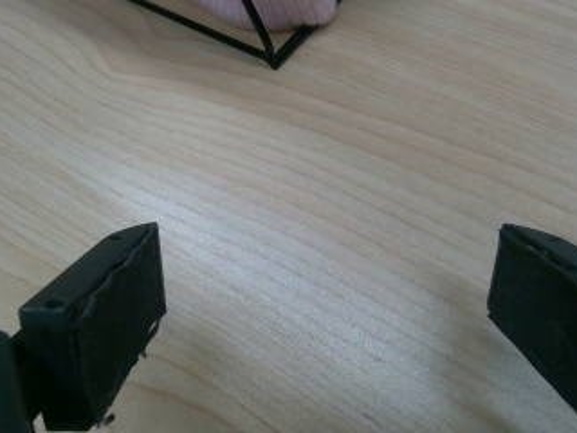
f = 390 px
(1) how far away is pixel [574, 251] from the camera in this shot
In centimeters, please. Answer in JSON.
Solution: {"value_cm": 7.4}
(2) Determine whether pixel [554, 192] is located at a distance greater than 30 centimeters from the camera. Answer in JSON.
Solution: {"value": false}
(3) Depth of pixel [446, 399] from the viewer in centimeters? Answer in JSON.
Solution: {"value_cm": 10.1}
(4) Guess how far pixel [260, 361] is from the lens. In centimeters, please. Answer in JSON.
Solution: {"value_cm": 10.9}
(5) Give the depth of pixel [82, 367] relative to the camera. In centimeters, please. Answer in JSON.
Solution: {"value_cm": 6.2}
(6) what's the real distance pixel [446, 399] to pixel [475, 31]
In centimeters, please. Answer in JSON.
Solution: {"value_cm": 14.2}
